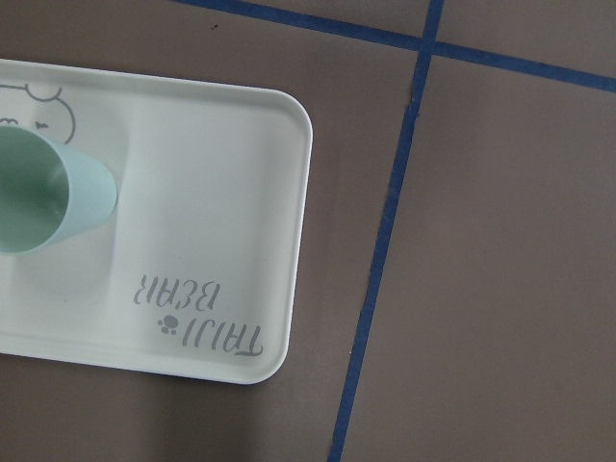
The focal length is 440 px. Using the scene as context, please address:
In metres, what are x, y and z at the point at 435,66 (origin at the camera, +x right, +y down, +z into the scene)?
(0.095, -0.122, 0.334)

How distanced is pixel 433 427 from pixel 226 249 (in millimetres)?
215

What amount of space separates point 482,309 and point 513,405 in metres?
0.081

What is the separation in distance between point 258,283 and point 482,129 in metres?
0.207

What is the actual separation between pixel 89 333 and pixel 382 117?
28.3 cm

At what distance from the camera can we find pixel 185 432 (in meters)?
0.354

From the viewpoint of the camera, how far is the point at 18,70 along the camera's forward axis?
33.6cm

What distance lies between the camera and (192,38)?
335 millimetres

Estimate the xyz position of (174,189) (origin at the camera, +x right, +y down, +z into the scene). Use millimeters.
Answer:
(-103, -31, 342)

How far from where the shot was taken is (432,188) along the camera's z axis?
0.339 m

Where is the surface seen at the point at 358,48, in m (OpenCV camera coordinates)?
(0.037, -0.136, 0.334)

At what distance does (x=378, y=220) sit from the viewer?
0.341 meters

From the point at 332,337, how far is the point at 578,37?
0.961 ft

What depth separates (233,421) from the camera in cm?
35.3

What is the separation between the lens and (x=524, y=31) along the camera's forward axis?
13.03 inches

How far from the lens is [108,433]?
0.355 meters

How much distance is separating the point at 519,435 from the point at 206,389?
250mm

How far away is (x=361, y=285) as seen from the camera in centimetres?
34.5
